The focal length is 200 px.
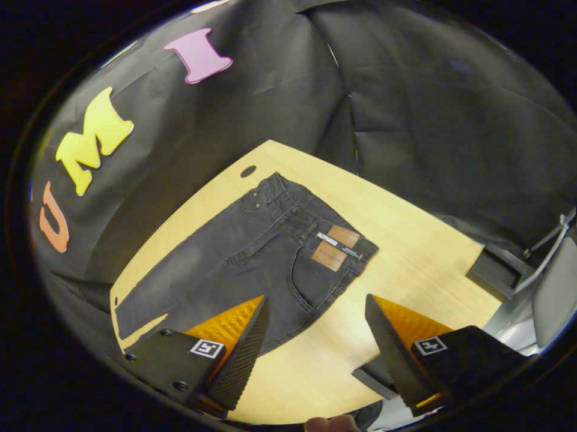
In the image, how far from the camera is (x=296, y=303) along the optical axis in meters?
0.202

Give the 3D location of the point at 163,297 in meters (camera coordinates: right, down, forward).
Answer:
(-0.305, 0.210, 0.342)

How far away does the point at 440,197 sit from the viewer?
0.712 metres

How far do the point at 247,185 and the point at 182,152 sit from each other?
0.952ft

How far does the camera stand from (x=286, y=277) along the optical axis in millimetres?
233

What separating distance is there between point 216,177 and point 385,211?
22.69 inches

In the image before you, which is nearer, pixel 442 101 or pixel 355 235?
pixel 355 235

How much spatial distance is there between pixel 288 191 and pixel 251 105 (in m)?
0.454

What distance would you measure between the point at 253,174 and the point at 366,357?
1.669 feet

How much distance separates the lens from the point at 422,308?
0.143 m

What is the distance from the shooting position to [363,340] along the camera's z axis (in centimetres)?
14.7

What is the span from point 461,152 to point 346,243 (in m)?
0.706

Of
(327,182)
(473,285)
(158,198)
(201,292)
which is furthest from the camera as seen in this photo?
(158,198)

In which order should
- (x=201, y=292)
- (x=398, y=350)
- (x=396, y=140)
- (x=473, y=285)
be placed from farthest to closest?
(x=396, y=140) > (x=201, y=292) > (x=473, y=285) > (x=398, y=350)

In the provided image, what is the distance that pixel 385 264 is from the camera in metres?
0.199

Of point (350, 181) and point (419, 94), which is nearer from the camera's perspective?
point (350, 181)

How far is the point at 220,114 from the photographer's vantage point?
1.715ft

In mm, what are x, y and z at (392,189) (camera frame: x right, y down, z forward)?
(547, -163, 903)

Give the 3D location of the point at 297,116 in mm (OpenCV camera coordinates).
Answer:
(19, -419, 627)

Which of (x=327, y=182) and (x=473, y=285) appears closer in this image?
(x=473, y=285)

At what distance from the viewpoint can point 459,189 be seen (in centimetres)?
59.8

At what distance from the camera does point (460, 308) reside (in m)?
0.116

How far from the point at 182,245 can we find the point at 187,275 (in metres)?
0.121
